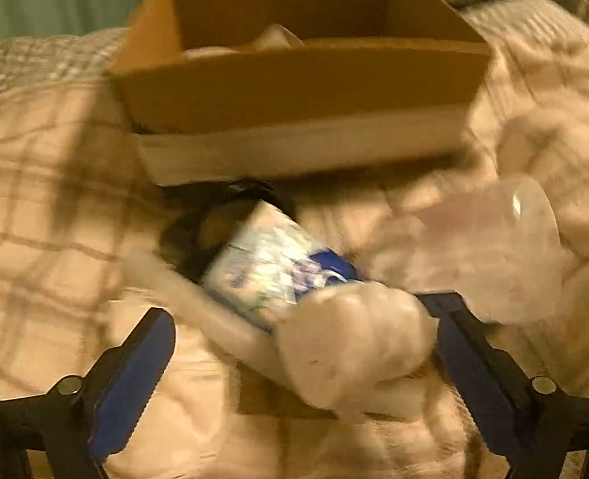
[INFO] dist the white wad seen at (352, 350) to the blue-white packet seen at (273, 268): 5.7 centimeters.
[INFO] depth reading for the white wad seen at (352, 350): 11.6 centimeters.
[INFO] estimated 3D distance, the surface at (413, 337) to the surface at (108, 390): 9.7 centimeters.
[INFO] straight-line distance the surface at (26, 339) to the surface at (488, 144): 32.8 centimeters.
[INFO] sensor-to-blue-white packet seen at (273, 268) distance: 15.7 centimeters.
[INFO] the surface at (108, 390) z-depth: 6.9 centimeters.
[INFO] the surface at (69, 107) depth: 23.1 centimeters.
